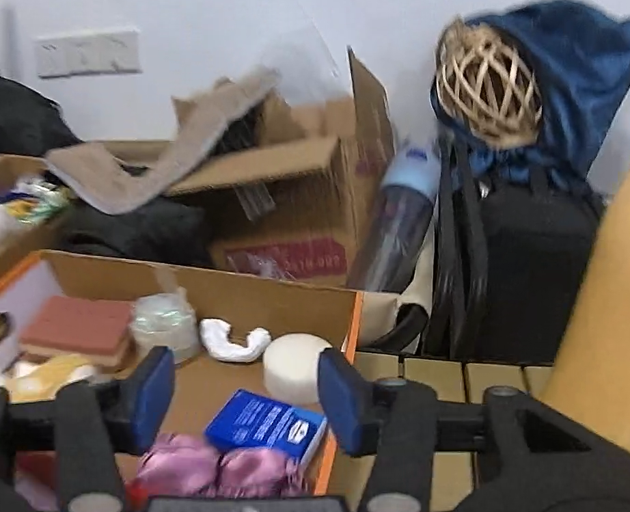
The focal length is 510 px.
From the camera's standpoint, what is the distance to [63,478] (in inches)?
2.41

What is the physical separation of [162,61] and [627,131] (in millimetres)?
917

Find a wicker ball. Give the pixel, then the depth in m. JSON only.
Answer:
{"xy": [488, 84], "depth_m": 0.711}

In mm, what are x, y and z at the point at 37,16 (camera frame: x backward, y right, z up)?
(-859, -564, 501)

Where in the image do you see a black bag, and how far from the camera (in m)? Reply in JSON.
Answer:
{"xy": [519, 265], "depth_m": 0.593}

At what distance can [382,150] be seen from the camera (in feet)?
2.26

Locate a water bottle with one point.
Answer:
(396, 217)

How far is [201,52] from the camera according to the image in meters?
0.88

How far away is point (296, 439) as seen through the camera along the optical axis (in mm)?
329

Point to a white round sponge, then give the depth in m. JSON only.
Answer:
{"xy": [297, 357], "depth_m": 0.397}

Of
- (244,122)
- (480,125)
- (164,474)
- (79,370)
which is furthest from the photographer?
(480,125)

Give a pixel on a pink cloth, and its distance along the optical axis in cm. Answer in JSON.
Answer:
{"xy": [218, 470], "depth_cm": 29.2}

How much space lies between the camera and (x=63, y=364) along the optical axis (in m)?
0.34

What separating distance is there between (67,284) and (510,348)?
1.721 ft

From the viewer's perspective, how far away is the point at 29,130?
756 mm

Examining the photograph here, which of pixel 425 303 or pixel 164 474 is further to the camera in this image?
pixel 425 303

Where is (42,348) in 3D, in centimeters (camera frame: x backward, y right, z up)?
(-39.6, -23.7, -8.4)

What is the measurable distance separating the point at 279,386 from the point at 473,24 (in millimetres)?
640

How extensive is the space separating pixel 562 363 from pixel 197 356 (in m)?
0.30

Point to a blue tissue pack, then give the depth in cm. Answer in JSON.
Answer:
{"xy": [264, 429], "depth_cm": 33.5}

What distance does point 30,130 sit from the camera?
75.7cm

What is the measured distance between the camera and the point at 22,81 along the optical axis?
93.0 centimetres

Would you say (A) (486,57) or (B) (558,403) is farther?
(A) (486,57)
